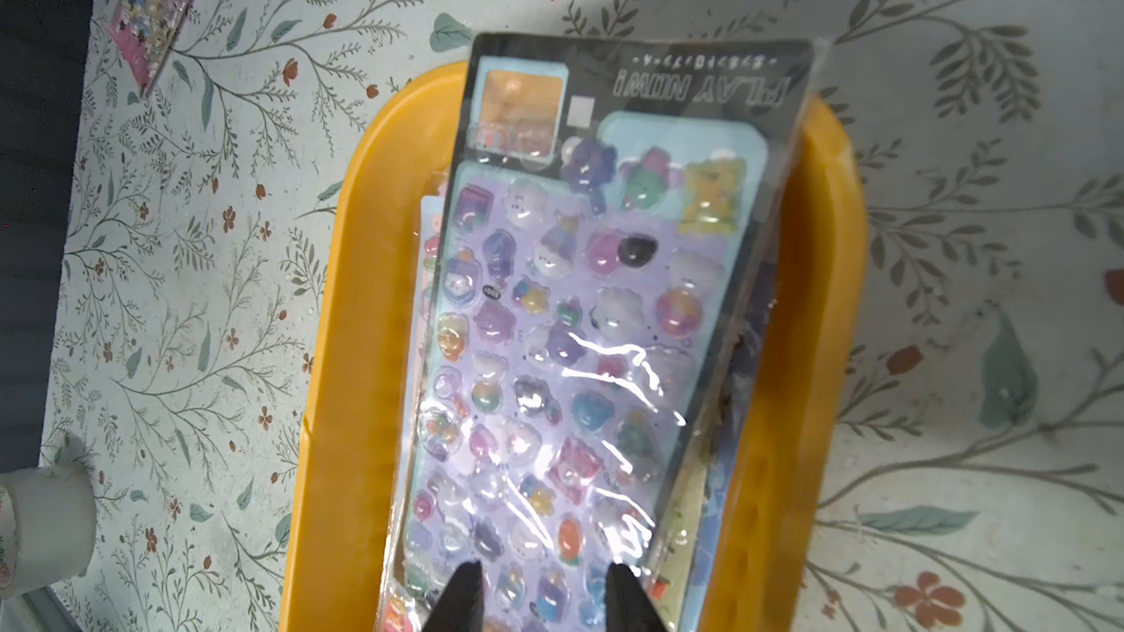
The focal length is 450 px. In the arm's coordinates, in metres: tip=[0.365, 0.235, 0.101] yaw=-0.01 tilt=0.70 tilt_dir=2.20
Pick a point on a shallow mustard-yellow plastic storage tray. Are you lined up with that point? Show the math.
Shallow mustard-yellow plastic storage tray: at (401, 161)
Going straight down, the gripper lands at: (549, 590)
Gap right in the picture ≈ -0.077 m
Gap up in the picture ≈ 0.115 m
Picture right, in the arm's axes = (cos(yaw), sin(yaw)) = (cos(-0.01), sin(-0.01)) = (1.000, -0.010)
Picture up, in the arm's axes = (-sin(yaw), cos(yaw)) = (0.010, 1.000)
Move = gap right × picture right + gap up × picture up = -0.077 × (1.000, -0.010) + 0.115 × (0.010, 1.000) = (-0.076, 0.116) m
Goal = tip + move = (0.365, 0.235) + (-0.076, 0.116) = (0.289, 0.351) m
Length of the move = √((-0.076)² + 0.116²) = 0.139 m
Lined up (within 0.02 m)? 0.139 ≥ 0.02, so no
